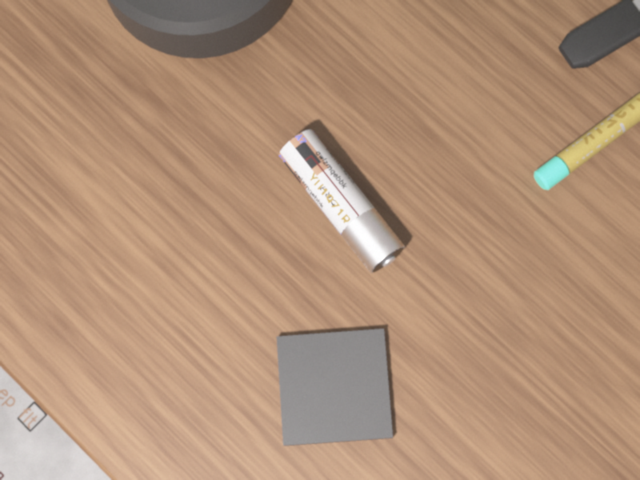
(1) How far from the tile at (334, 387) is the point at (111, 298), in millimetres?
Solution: 103
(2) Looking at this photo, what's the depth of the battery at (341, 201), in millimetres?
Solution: 507
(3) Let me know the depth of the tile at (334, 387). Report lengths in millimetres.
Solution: 503
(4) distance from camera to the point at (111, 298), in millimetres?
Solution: 520
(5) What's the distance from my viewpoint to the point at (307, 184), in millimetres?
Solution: 514
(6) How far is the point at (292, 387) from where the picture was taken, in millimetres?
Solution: 504
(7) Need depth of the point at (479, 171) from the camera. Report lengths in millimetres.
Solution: 527
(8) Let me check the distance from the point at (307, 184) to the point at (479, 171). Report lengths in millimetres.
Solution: 76
